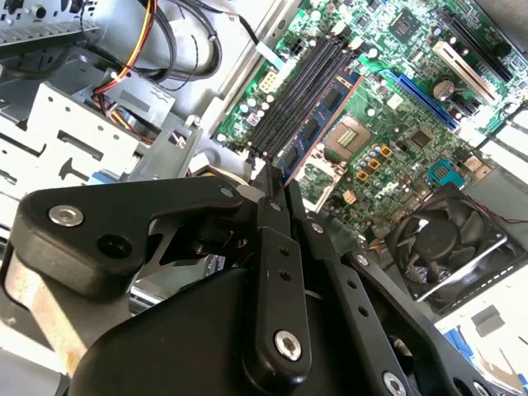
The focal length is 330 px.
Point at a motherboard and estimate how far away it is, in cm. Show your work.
Pixel: (437, 77)
Edge pixels: (285, 34), (487, 172)
Size in pixels = √((487 - 285)² + (172 - 34)²) = 245 px
Physical size ≈ 25.2 cm
Depth = focal length × physical size / size in pixels = 330 × 25.2 / 245 = 33.9 cm
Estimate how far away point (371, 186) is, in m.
0.39
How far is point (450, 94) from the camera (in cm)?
32.5
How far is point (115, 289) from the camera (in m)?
0.07
